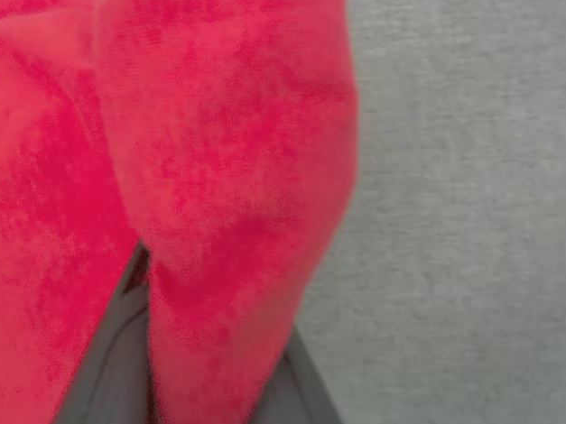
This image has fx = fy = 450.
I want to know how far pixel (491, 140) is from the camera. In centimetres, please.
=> 17.0cm.
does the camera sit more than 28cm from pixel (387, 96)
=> No.
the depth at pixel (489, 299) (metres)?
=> 0.169m.
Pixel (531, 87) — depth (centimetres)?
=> 17.2cm.
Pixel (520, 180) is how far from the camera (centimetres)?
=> 17.0cm.
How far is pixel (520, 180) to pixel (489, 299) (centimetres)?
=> 4.2cm.
